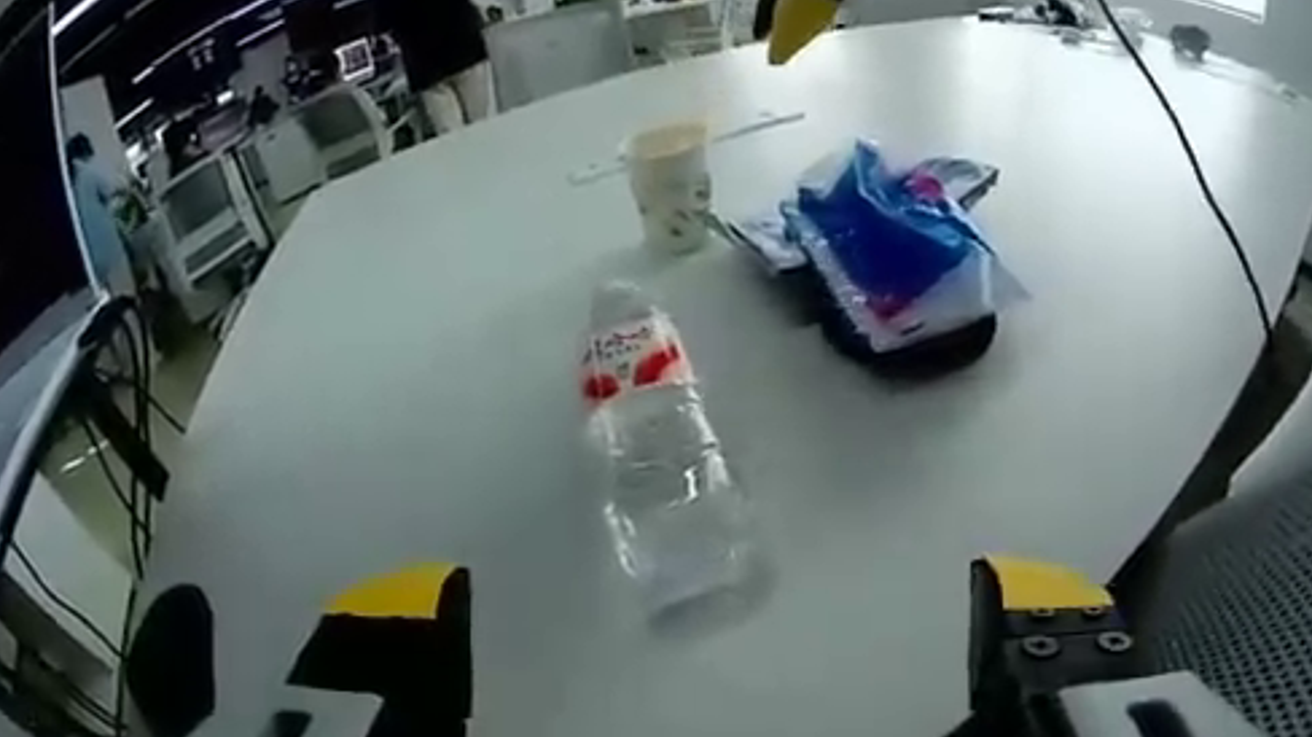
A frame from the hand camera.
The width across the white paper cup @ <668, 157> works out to 0.06 m.
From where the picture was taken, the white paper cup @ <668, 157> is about 0.37 m away.
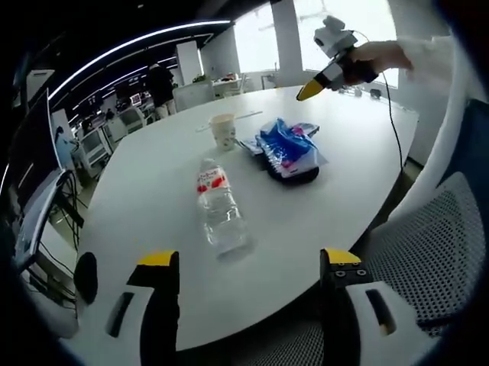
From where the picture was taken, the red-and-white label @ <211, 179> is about 0.23 m away.
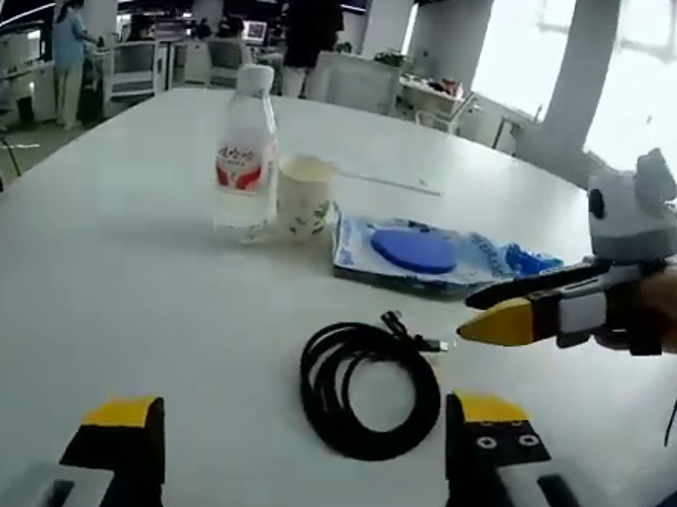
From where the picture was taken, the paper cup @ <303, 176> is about 0.32 m away.
